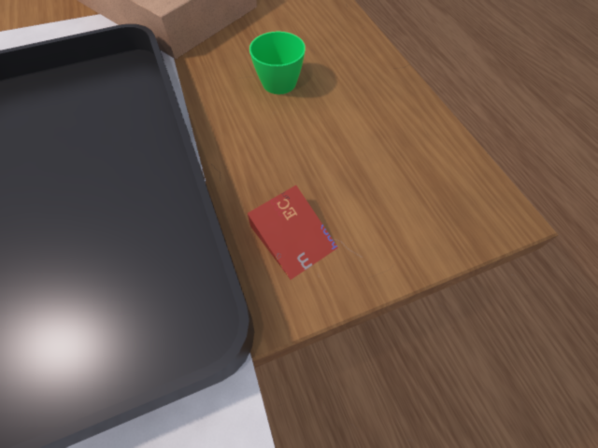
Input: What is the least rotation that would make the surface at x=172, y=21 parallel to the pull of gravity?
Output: 0°.
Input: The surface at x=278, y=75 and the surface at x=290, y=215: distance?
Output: 14.6 cm.
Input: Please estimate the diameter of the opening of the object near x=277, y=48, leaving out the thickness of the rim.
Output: 5.0 cm.
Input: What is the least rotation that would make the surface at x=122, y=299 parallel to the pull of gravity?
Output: 90°.
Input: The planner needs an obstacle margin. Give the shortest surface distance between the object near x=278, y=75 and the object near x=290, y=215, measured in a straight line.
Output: 12.2 cm.
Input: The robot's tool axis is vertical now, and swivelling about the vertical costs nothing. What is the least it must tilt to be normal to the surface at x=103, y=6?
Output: 90°.
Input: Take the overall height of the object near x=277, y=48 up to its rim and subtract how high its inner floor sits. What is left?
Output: 3.7 cm.
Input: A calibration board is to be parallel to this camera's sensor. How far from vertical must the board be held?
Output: 60°.
